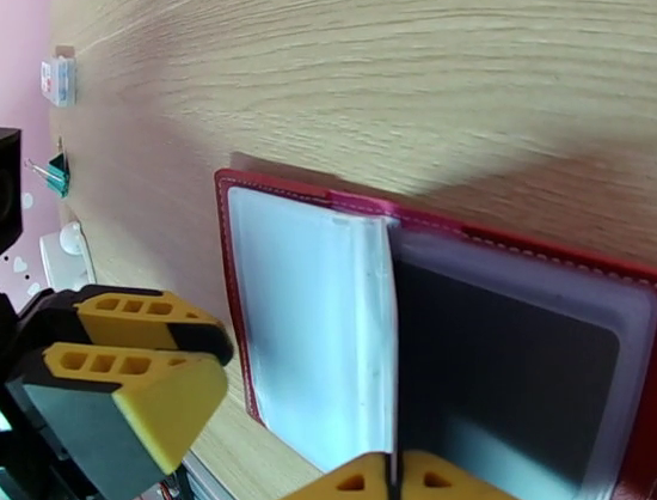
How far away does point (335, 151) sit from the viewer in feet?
0.430

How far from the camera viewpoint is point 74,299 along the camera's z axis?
0.616 feet

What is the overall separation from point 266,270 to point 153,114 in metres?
0.120

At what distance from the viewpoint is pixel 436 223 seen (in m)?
0.109

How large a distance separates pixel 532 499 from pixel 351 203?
0.084 metres

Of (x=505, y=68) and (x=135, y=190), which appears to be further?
(x=135, y=190)

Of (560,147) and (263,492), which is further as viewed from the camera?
(263,492)

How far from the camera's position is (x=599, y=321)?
0.076 metres

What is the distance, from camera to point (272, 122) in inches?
5.89

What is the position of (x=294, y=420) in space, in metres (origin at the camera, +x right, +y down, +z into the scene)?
(-0.013, 0.059, 0.170)

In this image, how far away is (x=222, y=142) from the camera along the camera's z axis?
0.583 ft

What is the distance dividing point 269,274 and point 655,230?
11.1 centimetres

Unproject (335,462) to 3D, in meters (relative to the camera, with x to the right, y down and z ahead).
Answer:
(0.001, 0.070, 0.155)

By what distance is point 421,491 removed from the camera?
7.5 centimetres

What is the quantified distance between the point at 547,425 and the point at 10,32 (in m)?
0.716

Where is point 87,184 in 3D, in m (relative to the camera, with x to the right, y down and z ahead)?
(-0.204, -0.051, 0.383)

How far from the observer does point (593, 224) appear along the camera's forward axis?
0.082 meters

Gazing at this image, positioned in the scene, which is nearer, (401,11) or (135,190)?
(401,11)

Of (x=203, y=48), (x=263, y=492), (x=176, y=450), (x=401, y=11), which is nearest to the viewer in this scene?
(x=401, y=11)

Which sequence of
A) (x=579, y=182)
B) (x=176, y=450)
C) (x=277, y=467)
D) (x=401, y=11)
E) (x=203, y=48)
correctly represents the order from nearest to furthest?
1. (x=579, y=182)
2. (x=401, y=11)
3. (x=176, y=450)
4. (x=203, y=48)
5. (x=277, y=467)

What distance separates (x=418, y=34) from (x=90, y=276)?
42.7 centimetres

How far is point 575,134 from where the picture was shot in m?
0.080

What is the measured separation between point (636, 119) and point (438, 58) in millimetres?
44
